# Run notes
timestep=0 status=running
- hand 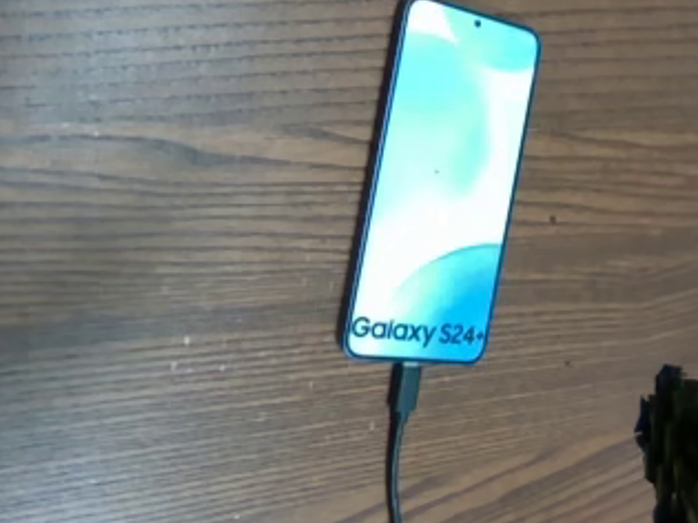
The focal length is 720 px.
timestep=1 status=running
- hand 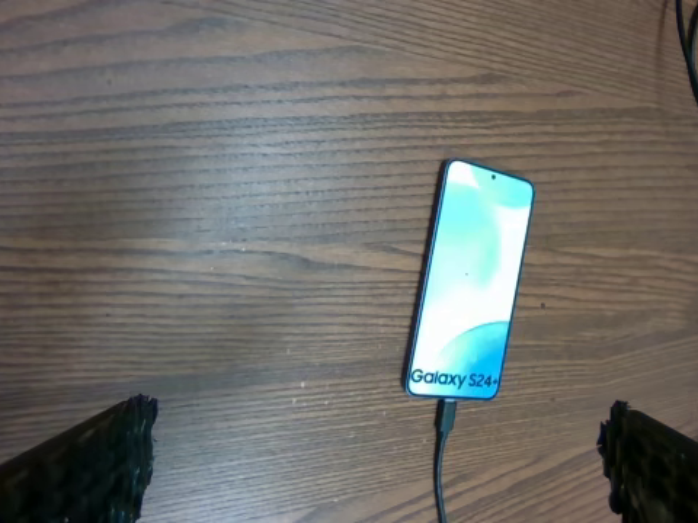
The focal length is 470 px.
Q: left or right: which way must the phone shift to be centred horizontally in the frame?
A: left
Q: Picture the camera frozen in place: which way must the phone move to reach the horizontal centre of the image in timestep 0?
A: left
